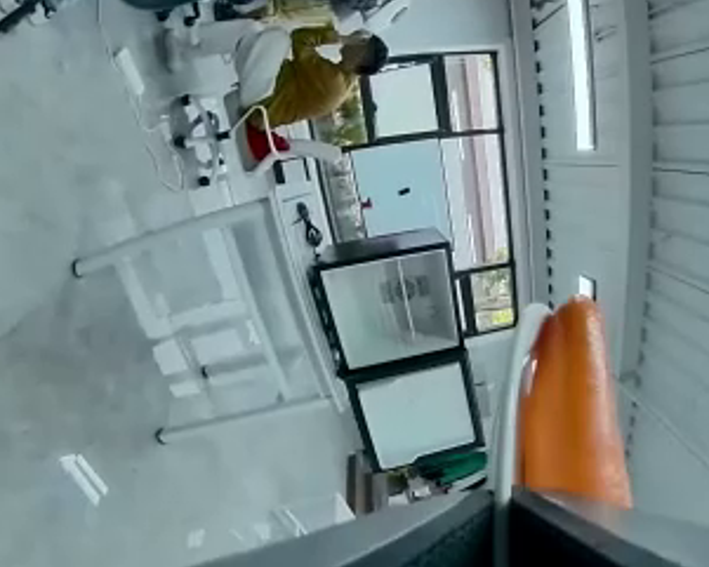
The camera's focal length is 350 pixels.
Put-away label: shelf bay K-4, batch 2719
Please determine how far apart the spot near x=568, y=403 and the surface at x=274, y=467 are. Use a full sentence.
Going straight from the spot near x=568, y=403 to the surface at x=274, y=467 covers 2.54 m.

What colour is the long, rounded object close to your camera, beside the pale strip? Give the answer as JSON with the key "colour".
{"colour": "orange"}

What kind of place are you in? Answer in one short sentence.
You are in an indoor workspace with a smooth grey floor and large windows.

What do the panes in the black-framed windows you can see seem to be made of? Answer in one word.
Glass

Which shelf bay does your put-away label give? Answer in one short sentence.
The label gives shelf bay K-4.

